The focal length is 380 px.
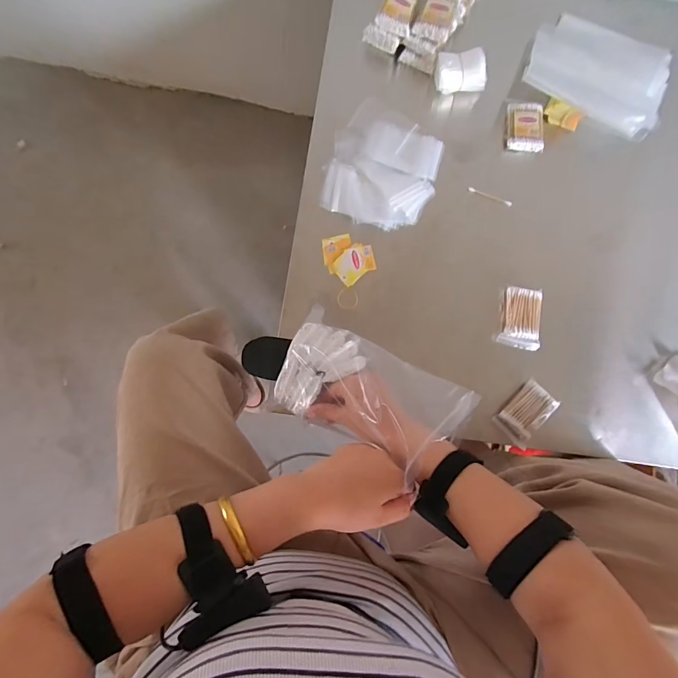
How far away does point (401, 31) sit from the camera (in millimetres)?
576

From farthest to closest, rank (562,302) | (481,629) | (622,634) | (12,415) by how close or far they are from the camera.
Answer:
(12,415) → (562,302) → (481,629) → (622,634)

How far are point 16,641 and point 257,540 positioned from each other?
0.155 m

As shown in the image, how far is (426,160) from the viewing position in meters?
0.588

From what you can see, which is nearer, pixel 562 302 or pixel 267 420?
pixel 562 302

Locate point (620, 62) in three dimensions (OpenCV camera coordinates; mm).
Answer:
(439, -431, 593)

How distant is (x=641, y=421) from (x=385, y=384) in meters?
0.442

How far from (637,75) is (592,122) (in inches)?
3.66

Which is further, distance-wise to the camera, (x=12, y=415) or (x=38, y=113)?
(x=38, y=113)

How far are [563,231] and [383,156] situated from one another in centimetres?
34.1

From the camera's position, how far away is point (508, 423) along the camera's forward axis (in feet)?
1.812

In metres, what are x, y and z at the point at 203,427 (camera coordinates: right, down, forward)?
(-0.175, 0.115, 0.493)

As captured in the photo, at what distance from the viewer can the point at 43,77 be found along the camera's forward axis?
994 mm

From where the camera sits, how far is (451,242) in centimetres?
59.6

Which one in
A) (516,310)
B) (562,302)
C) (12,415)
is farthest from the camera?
(12,415)

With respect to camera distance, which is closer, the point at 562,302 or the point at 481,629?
the point at 481,629

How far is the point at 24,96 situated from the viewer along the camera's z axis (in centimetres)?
100.4

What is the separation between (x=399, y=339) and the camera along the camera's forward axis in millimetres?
588

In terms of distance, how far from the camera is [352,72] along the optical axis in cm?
60.2

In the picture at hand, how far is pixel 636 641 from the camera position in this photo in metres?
0.250

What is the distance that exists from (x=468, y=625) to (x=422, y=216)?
520mm

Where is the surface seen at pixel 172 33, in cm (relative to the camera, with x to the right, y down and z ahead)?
(-41.5, -76.2, 95.2)

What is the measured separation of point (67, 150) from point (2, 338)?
520 millimetres
